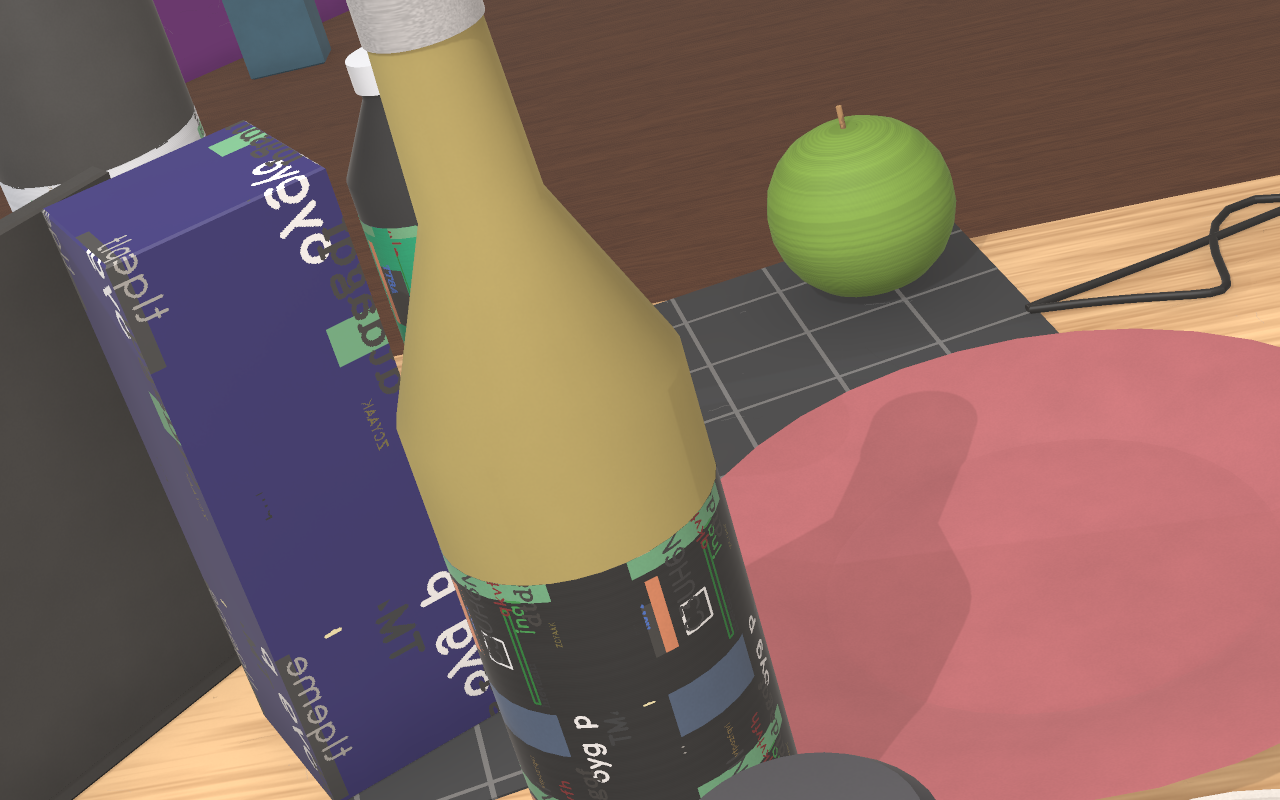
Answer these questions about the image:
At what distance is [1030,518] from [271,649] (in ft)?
0.886

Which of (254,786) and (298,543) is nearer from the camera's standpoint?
(298,543)

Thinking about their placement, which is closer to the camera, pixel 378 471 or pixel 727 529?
pixel 727 529

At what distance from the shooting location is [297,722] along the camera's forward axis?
687 mm

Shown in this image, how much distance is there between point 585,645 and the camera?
0.519m

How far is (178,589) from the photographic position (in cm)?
75.1

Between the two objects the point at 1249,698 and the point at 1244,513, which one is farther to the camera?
the point at 1244,513

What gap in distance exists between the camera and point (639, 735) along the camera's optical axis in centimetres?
53.3

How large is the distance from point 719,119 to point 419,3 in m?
2.842

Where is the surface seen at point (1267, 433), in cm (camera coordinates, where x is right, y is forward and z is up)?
(22.3, 73.0, -1.2)

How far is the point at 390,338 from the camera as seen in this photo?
113.93 inches

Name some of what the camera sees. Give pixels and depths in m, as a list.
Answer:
- plate [1029, 564]: 0.710 m

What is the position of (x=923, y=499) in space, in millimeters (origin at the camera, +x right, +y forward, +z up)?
(105, 760, -37)

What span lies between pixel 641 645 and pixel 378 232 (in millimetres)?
388

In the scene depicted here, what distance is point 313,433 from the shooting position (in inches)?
25.53

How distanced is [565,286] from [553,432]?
3.5cm

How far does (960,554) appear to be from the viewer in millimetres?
725

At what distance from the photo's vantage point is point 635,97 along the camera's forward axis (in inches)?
135.74
